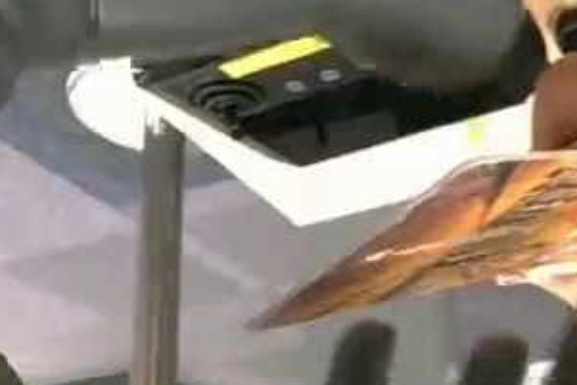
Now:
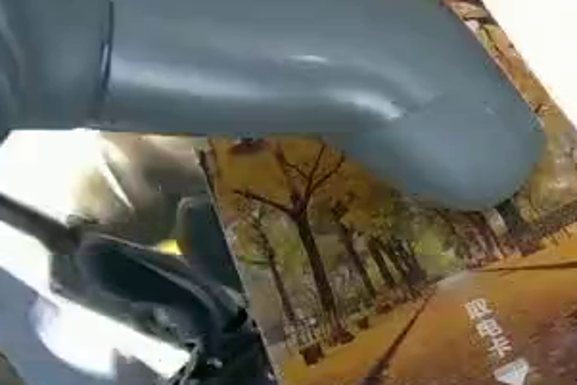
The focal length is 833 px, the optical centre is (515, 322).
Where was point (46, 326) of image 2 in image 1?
[75, 97]
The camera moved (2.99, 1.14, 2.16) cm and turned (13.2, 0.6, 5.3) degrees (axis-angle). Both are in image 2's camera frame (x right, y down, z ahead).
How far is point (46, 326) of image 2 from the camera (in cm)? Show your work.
In image 1: (75, 97)
Lens distortion: small
With the camera's turn undone = (75, 97) rotated by (-13.2, -0.6, -5.3) degrees = (67, 334)
Parallax in x = 67 - 46 = 21 px
Pixels from centre = 67 - 515 = -448 px
Depth = (focal length * move right - pixels from centre * move ahead) / parallax = (833 * 2.99 - (-448) * 2.16) / 21 = (2490.67 - (-967.68)) / 21 = 3458.35 / 21 = 164.7 cm
